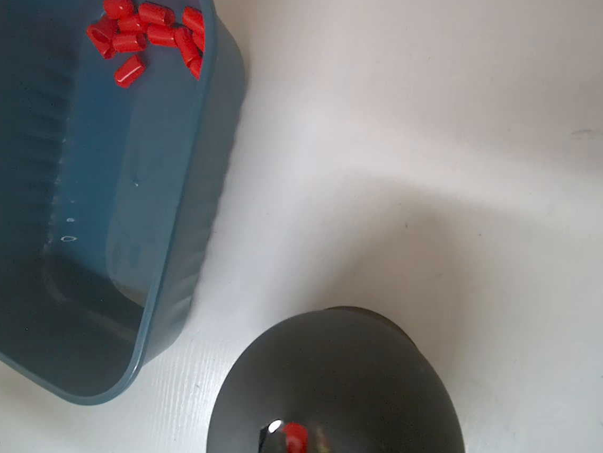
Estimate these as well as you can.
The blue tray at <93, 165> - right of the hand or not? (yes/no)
No
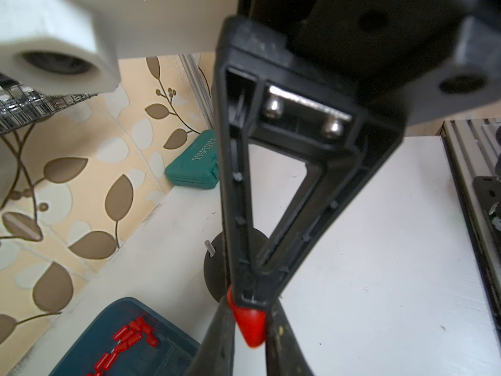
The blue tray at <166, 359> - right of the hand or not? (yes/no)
No
